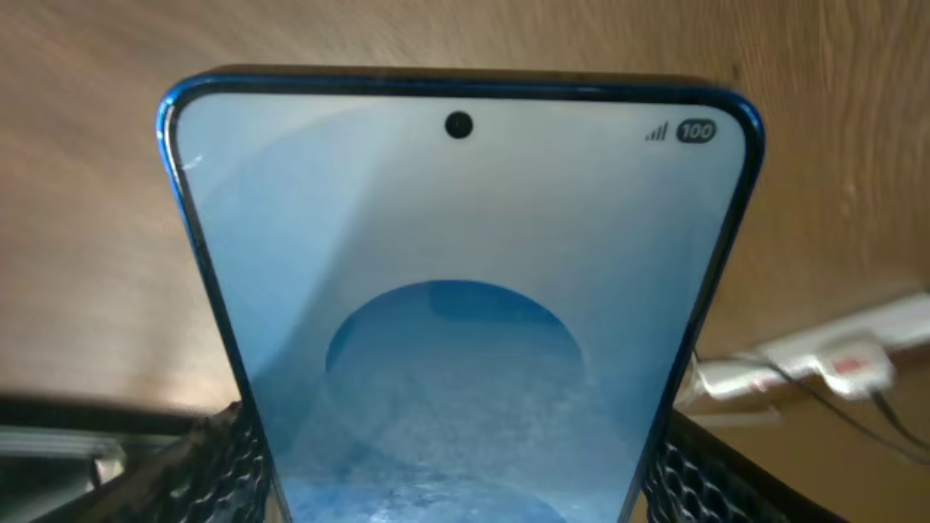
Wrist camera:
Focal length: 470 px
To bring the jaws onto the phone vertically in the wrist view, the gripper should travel 4.7 centimeters up.
